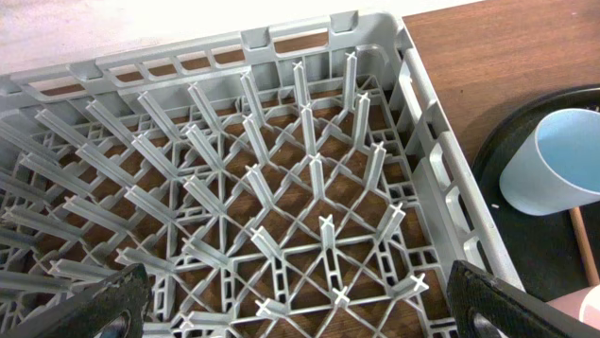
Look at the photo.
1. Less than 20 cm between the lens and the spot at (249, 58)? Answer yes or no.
No.
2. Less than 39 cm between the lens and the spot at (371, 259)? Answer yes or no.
Yes.
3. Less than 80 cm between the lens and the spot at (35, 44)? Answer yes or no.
Yes.
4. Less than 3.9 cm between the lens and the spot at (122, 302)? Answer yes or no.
No.
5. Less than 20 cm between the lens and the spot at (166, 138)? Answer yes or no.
No.
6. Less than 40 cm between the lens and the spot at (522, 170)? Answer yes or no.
Yes.
